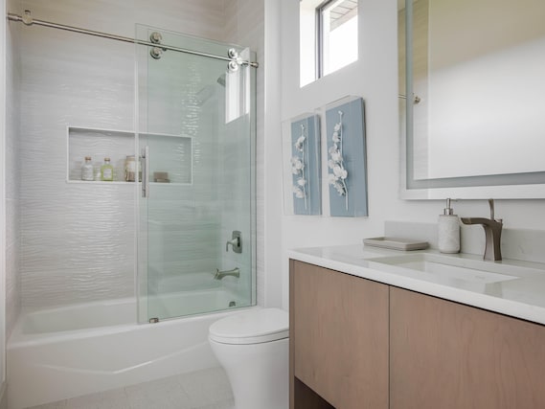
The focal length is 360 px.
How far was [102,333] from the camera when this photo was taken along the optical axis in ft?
6.67

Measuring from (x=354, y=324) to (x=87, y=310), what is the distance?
7.58ft

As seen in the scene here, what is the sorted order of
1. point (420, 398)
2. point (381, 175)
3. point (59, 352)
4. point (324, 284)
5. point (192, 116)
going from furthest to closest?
point (192, 116) → point (59, 352) → point (381, 175) → point (324, 284) → point (420, 398)

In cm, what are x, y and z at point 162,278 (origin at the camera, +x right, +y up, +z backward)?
(-69, -46, -225)

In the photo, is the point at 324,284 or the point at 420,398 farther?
the point at 324,284

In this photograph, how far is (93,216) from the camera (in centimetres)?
274

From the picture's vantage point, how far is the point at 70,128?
8.79ft

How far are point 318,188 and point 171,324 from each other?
1218mm

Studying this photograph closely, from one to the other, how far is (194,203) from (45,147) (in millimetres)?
1233

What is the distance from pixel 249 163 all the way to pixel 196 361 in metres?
1.34

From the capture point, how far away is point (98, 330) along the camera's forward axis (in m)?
2.06

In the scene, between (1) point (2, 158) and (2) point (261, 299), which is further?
(2) point (261, 299)

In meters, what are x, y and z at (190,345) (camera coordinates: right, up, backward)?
(-0.51, -0.88, -2.24)

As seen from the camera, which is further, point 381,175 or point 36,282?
point 36,282

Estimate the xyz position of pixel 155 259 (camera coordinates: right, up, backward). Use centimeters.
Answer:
(-73, -34, -224)

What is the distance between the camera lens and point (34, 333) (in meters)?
2.21

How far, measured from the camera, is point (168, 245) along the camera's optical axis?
2269 millimetres

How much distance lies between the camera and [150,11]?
9.77ft

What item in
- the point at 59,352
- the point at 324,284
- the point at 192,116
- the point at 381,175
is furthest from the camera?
the point at 192,116

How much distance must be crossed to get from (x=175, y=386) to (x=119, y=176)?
164 centimetres

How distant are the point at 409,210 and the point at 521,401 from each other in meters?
0.91

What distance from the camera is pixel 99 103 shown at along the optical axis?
2.76 meters

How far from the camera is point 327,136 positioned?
193 cm
